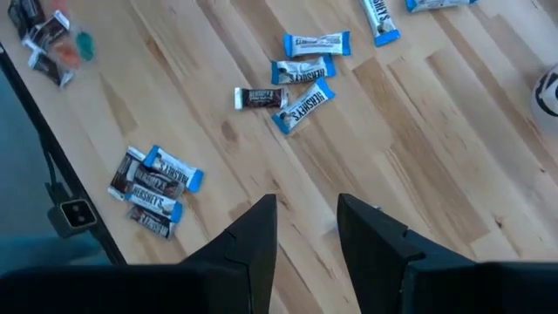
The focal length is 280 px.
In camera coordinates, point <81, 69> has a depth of 456 mm.
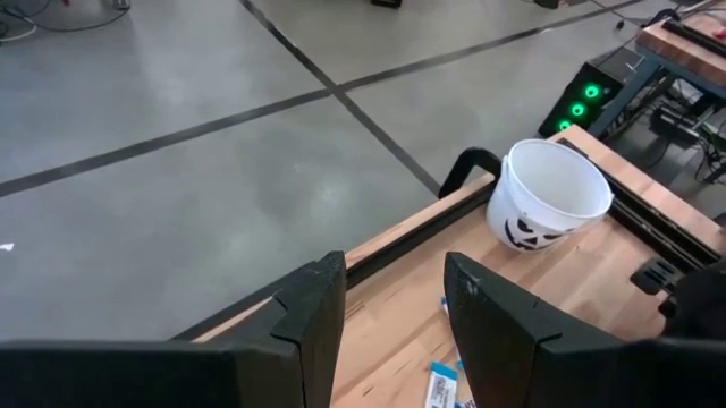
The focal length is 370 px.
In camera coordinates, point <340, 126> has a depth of 2005 mm.
